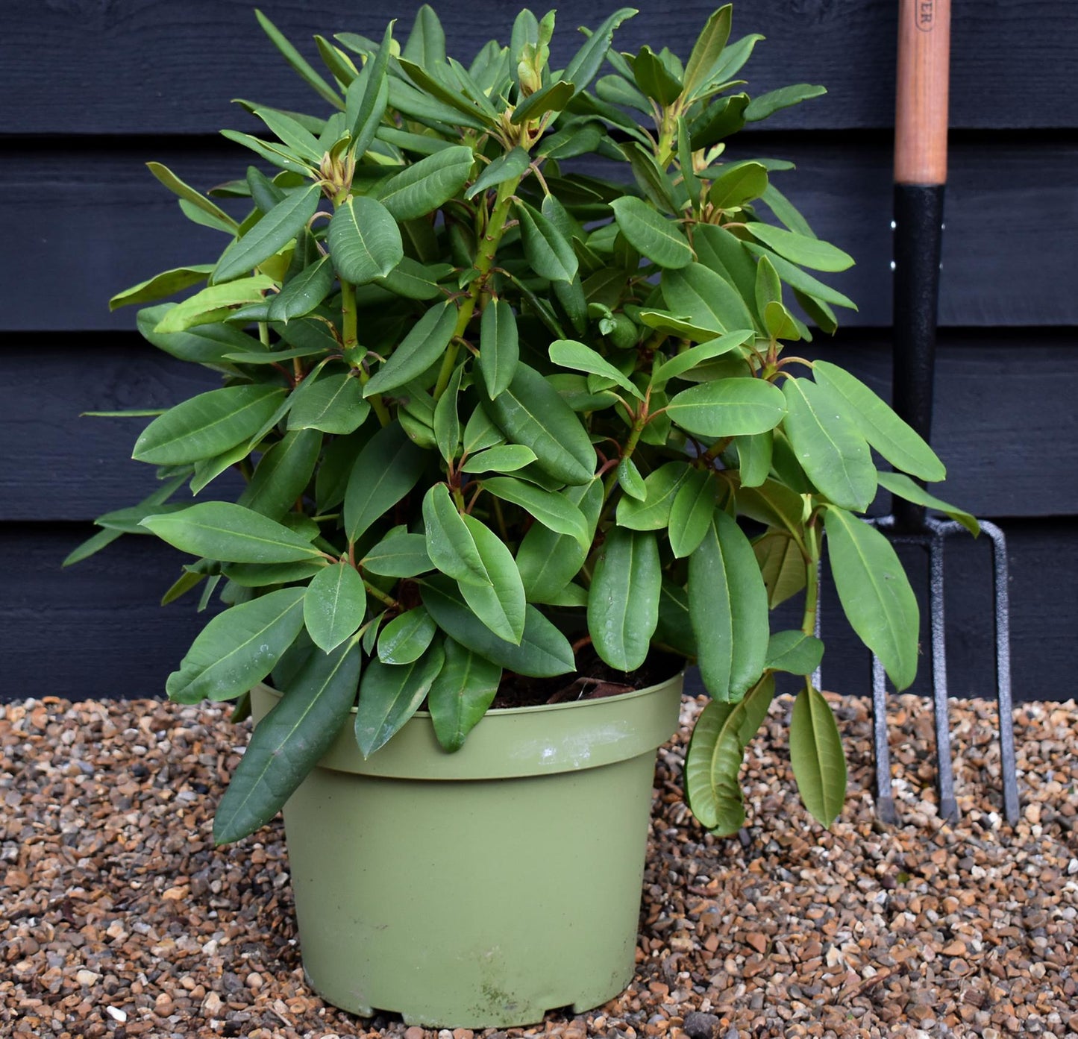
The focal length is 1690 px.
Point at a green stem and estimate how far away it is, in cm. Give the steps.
Location: (480, 280)
Opposite edges: (436, 399), (514, 177)
Apparent size = √((514 - 436)² + (399 - 177)²) = 235 px
True size ≈ 14.9 cm
Distance from the camera = focal length × true size / apparent size = 1690 × 14.9 / 235 = 107.2 cm
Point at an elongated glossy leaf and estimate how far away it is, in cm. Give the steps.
Location: (289, 743)
Opposite edges: (218, 844), (356, 646)
Apparent size = √((356 - 218)² + (844 - 646)²) = 241 px
True size ≈ 15.0 cm
Distance from the camera = focal length × true size / apparent size = 1690 × 15.0 / 241 = 105.2 cm
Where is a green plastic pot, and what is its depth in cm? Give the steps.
Location: (479, 862)
Opposite edges: (301, 940), (676, 726)
Apparent size = √((676 - 301)² + (940 - 726)²) = 432 px
True size ≈ 28.6 cm
Distance from the camera = focal length × true size / apparent size = 1690 × 28.6 / 432 = 111.9 cm
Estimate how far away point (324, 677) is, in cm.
106.8
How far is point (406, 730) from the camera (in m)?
1.070
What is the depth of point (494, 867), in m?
1.111
